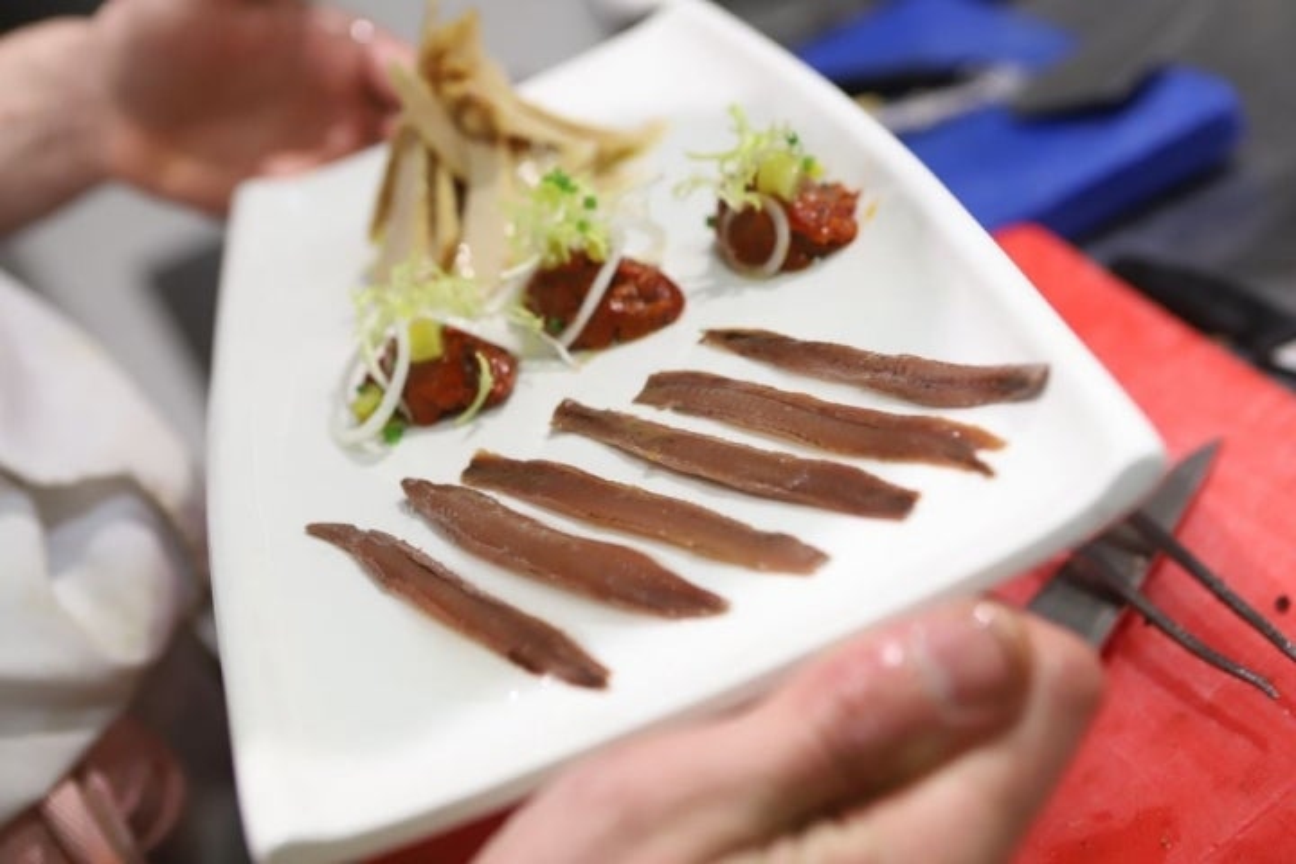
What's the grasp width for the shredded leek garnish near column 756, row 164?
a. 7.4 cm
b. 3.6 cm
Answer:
b
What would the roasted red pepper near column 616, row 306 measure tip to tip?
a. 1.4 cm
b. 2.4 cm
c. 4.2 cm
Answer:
c
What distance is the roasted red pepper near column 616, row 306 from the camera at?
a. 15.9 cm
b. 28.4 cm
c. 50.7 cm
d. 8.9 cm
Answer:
c
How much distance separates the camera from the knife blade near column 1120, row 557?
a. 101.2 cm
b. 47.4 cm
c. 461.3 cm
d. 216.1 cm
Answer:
b
